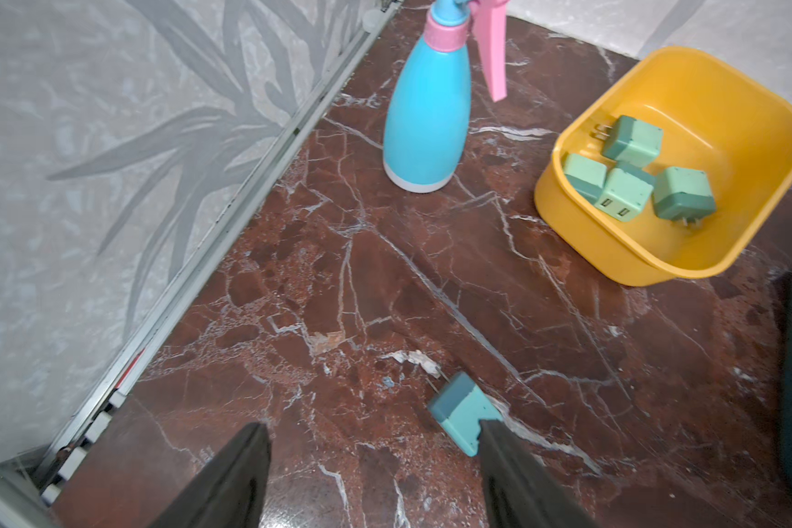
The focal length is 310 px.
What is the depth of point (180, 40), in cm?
26.0
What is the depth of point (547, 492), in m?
0.065
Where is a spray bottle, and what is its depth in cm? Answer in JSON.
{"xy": [427, 116], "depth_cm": 25.9}
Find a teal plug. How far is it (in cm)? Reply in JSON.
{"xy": [681, 196], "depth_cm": 30.8}
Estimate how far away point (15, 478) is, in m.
0.260
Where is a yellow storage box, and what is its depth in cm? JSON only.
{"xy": [736, 133], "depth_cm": 33.6}
